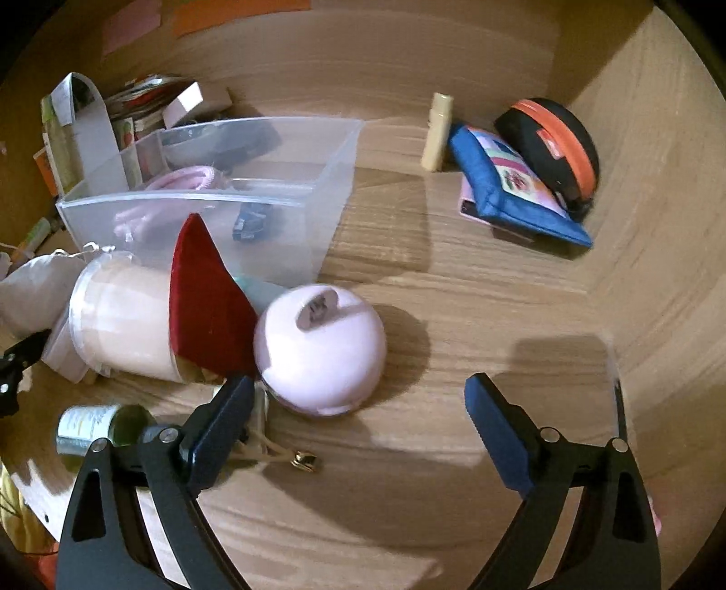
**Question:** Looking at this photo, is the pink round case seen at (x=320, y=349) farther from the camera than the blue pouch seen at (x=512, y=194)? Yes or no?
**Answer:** No.

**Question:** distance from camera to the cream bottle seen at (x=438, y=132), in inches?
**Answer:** ~10.7 inches.

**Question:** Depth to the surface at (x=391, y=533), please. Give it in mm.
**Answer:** ~92 millimeters.

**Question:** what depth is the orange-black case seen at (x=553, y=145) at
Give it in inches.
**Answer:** ~6.8 inches.

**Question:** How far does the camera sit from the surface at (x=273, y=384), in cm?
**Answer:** ~11.0 centimeters.

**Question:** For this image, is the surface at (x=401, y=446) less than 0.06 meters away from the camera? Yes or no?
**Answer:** No.

